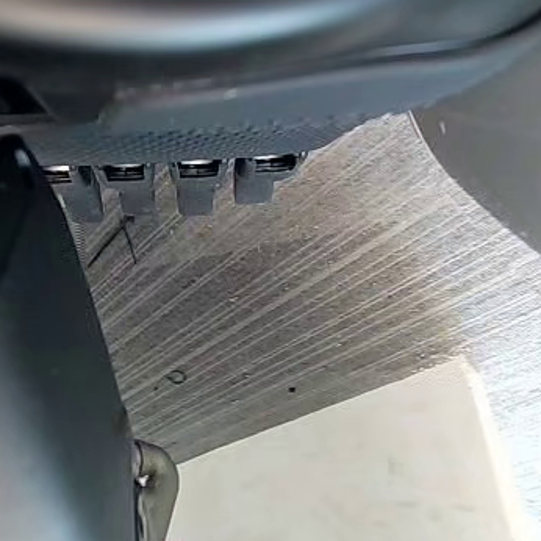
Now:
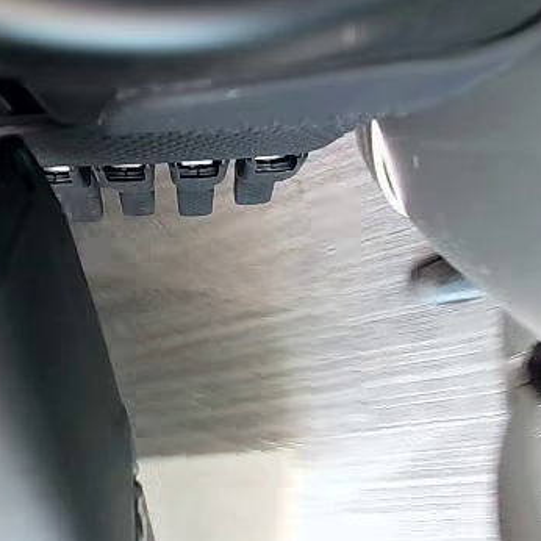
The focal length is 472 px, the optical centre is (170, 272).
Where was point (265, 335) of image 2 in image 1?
[382, 255]
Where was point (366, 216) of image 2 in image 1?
hidden
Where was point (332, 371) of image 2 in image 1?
[470, 263]
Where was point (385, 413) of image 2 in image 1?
out of view
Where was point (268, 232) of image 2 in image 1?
[344, 153]
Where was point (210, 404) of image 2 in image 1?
[352, 340]
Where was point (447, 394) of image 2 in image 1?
out of view
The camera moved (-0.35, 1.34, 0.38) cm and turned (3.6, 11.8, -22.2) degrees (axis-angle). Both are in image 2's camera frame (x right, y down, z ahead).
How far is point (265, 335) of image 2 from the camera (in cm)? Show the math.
Match in image 1: (382, 255)
Lens distortion: small
With the camera's turn undone = (382, 255) rotated by (-3.6, -11.8, 22.2) degrees = (262, 343)
Disparity in y = 343 - 335 = 8 px, too small to triangulate
Estimated depth ~ 81.1 cm
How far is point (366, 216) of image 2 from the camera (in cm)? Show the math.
Match in image 1: hidden, so can't triangulate
Estimated depth ~ 67.2 cm
